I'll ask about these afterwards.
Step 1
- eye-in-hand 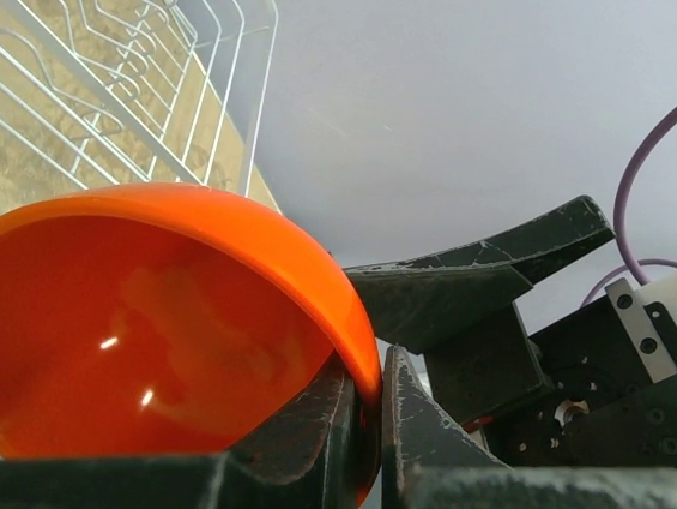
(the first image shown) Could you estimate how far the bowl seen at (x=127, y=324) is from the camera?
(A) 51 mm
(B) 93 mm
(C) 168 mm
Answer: C
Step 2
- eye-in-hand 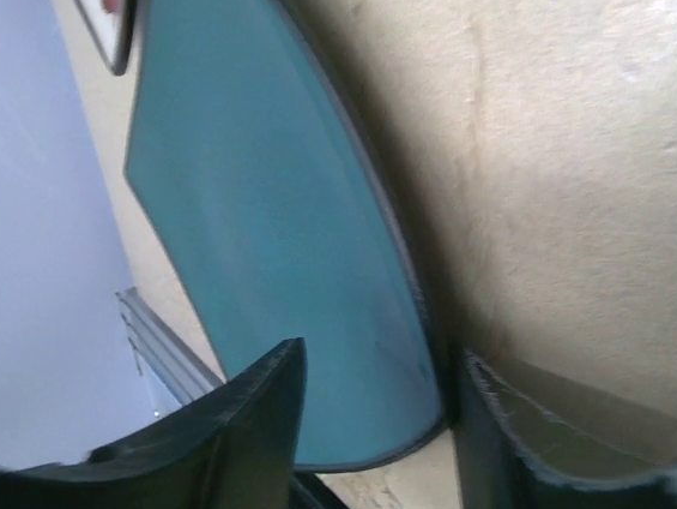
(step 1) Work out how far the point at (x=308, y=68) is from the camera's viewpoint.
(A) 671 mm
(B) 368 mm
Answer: A
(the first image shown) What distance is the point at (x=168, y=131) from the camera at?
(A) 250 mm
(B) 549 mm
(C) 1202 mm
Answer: B
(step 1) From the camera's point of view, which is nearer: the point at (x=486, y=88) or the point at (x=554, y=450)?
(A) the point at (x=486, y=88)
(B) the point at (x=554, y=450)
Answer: B
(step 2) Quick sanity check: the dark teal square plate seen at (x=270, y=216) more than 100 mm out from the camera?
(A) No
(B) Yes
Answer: B
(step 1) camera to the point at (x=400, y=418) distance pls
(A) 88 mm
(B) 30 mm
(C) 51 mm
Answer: A
